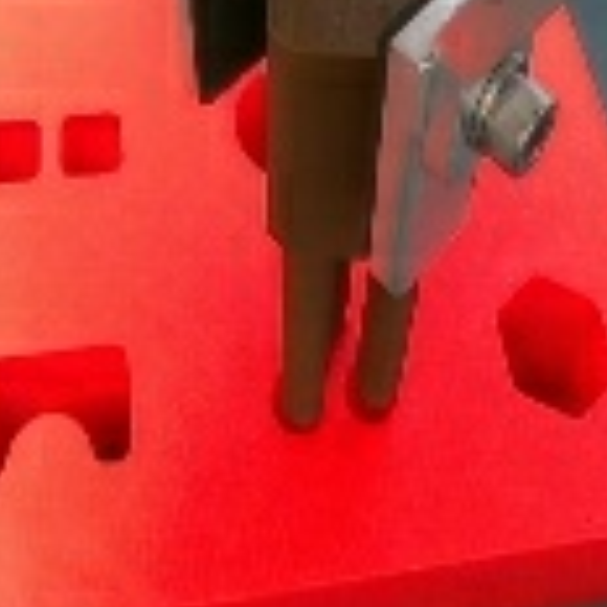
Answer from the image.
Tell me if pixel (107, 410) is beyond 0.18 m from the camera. Yes.
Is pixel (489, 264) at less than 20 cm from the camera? No.
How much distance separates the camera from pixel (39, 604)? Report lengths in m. Approx. 0.190 m.
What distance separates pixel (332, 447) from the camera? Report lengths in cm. Approx. 21.5 cm.
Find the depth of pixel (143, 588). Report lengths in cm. Approx. 19.4 cm.
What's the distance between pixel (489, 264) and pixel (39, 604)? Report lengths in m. Approx. 0.144 m.
